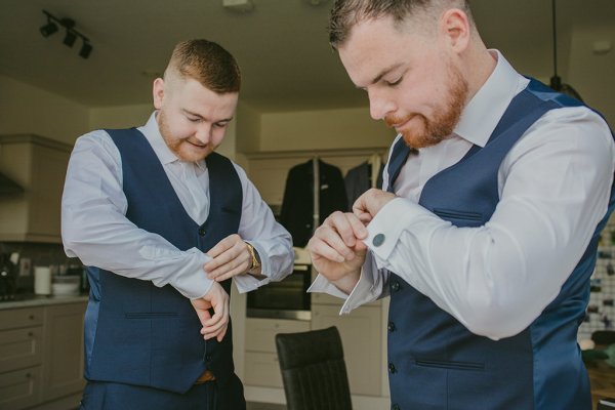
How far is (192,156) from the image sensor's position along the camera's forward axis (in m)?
1.58

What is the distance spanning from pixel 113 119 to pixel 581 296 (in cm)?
605

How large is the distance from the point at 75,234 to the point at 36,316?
3612 mm

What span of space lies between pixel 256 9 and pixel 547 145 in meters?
3.23

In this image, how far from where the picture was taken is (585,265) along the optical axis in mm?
856

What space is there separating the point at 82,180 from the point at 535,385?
111 centimetres

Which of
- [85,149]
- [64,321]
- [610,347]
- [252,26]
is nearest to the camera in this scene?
[85,149]

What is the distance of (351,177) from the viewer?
5.62 meters

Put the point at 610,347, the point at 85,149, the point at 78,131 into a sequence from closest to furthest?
the point at 85,149, the point at 610,347, the point at 78,131

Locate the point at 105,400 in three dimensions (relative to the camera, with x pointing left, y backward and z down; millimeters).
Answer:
(483, -1375, 466)

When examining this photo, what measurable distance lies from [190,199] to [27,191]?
392cm

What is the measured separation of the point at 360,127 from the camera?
245 inches

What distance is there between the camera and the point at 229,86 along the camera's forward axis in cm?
155

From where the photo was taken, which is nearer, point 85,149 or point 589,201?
point 589,201

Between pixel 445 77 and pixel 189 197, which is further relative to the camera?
pixel 189 197

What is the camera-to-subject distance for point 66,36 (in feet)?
12.9

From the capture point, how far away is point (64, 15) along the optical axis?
12.6 feet

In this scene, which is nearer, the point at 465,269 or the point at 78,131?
the point at 465,269

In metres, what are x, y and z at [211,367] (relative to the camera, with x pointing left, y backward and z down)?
(0.25, -1.50, 0.42)

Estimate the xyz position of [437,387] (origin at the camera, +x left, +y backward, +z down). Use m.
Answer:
(-0.21, -0.91, 0.29)

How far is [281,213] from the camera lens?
5809mm

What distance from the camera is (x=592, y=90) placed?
166 inches

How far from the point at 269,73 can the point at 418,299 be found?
4.26 m
